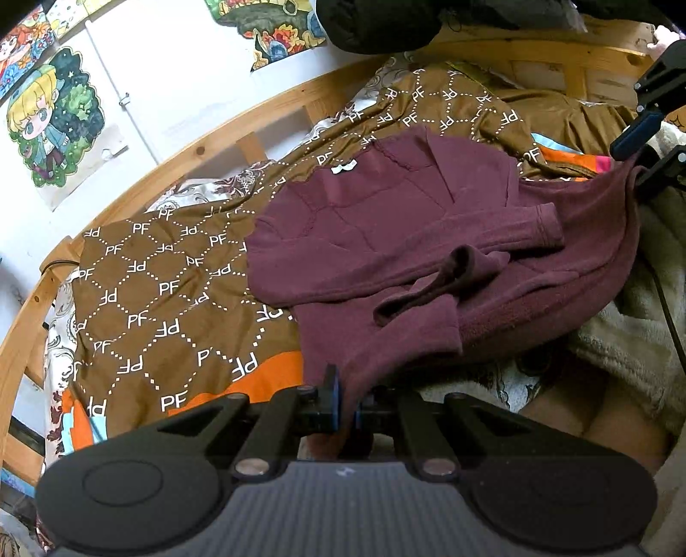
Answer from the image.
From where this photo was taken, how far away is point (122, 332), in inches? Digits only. 13.9
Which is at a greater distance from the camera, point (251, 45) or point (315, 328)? point (251, 45)
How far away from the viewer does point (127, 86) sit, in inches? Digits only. 19.2
